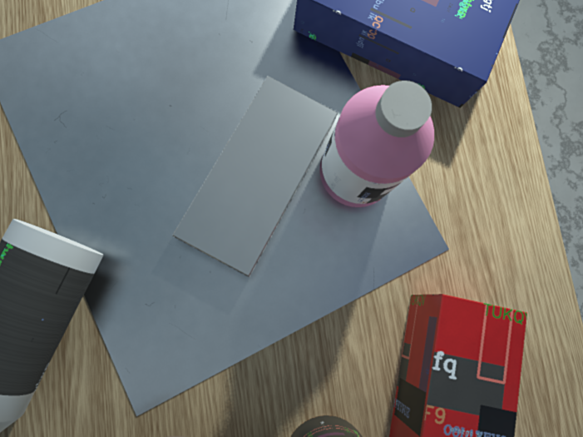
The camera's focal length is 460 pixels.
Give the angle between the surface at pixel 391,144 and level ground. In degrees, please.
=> 54
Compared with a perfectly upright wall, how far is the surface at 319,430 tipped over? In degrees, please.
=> 0
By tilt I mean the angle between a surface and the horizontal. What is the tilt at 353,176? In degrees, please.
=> 90
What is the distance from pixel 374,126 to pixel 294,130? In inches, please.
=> 4
